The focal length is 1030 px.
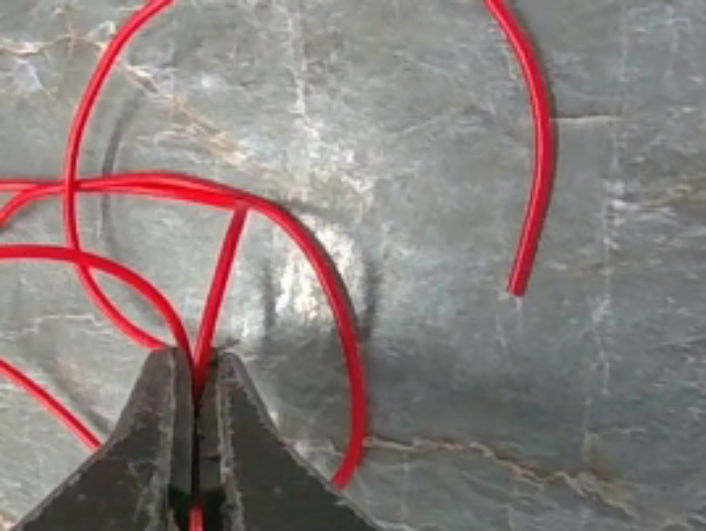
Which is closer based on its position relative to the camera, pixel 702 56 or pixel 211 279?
pixel 702 56

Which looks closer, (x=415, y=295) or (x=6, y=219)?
(x=415, y=295)

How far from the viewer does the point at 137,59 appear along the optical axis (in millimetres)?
167

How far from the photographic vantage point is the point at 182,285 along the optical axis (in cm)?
16.6

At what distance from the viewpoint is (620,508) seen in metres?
0.145

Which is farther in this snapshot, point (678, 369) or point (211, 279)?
point (211, 279)

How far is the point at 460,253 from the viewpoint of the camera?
0.495 ft

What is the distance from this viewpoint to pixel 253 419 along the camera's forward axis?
0.116m

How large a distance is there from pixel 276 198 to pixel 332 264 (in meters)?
0.014

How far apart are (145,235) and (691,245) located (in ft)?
0.272

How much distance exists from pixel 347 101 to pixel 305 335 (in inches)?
1.42

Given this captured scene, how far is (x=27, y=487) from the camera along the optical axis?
0.179 m

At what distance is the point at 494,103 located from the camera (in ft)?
0.487

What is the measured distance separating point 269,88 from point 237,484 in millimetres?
81

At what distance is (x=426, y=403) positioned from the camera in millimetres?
153

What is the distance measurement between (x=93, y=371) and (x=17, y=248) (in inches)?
1.03

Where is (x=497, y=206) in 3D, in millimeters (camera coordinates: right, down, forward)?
(20, -8, 149)

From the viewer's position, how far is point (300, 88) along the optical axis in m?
0.158

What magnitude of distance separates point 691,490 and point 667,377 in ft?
0.049

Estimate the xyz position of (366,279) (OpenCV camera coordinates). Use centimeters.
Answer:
(0.2, 0.2, 15.6)

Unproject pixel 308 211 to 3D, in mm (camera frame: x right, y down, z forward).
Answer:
(-7, -8, 159)
